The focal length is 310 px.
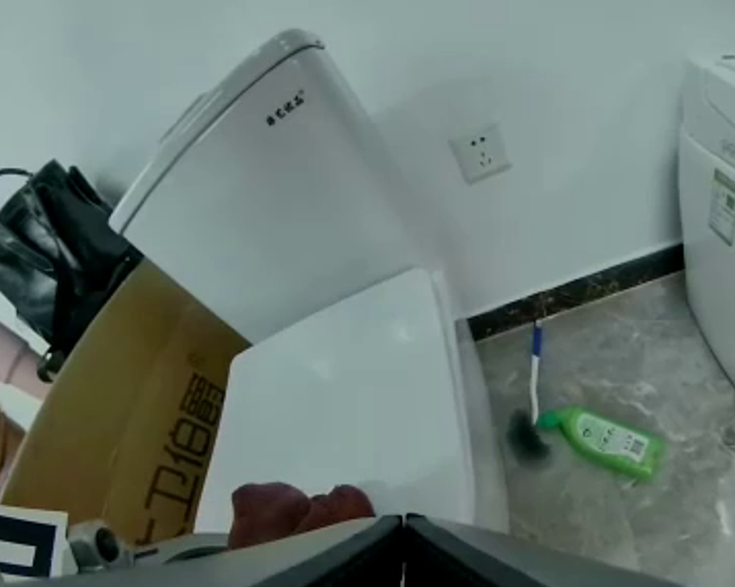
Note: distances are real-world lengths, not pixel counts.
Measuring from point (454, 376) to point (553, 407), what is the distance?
433 mm

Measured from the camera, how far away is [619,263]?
23.48 inches

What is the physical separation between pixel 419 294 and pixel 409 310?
0.075 feet

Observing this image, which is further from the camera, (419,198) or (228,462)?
(419,198)

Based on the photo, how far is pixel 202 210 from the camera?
378 mm

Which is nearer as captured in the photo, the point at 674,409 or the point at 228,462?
the point at 228,462

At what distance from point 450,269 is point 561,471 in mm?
467

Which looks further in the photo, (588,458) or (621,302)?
(621,302)

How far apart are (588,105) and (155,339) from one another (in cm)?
83.0

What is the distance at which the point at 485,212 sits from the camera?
57.5 cm

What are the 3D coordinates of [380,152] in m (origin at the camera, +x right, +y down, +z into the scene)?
(0.014, -0.173, 0.379)

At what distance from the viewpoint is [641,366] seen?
1.604ft

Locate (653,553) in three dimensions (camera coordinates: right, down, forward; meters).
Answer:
(0.452, 0.391, 0.253)

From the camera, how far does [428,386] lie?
0.265 meters

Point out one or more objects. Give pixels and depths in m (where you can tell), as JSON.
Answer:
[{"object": "green bottle", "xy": [600, 438], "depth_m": 0.416}, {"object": "black bag", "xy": [50, 249]}, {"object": "brush", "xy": [534, 380], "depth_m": 0.596}]

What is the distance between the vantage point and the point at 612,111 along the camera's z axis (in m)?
0.423

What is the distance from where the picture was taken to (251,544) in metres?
0.124

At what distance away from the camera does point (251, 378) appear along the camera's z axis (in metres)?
0.430
